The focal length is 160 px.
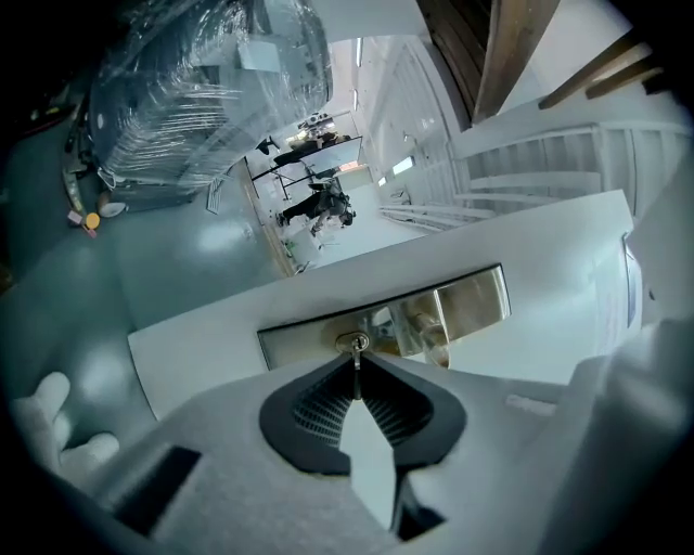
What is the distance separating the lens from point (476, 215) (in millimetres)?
1523

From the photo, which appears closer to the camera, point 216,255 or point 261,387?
point 261,387

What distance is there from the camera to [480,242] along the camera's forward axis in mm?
165

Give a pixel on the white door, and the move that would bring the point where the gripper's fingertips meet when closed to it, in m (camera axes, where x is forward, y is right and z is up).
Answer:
(216,348), offset (0.098, -0.222, -0.065)

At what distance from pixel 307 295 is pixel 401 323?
0.362ft

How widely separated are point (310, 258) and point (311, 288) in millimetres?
2561

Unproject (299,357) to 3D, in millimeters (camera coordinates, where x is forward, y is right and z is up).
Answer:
(180, -59, -99)

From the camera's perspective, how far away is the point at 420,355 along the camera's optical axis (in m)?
0.162

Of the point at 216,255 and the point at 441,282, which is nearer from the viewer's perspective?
the point at 441,282

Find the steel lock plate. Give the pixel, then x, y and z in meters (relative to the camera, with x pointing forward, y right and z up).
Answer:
(475, 301), at (0.160, 0.145, -0.031)

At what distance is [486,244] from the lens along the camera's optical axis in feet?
0.538

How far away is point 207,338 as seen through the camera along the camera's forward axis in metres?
0.211

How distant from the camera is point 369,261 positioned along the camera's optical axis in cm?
17.8

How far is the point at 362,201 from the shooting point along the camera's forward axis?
4673mm

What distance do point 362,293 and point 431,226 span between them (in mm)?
3156

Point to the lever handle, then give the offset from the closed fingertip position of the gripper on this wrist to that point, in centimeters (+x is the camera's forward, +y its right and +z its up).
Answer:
(426, 326), offset (5.2, 7.5, -0.2)

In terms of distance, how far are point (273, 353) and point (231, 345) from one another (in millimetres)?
82

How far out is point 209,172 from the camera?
571 millimetres

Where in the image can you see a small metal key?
[355,366]

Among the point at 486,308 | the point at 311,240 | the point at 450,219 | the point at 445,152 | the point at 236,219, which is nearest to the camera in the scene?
the point at 486,308

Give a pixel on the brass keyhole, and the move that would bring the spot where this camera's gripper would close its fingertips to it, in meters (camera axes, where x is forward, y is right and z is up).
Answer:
(355, 343), offset (0.062, -0.002, -0.021)

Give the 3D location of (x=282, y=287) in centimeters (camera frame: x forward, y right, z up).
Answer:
(19.2, -8.2, -1.5)
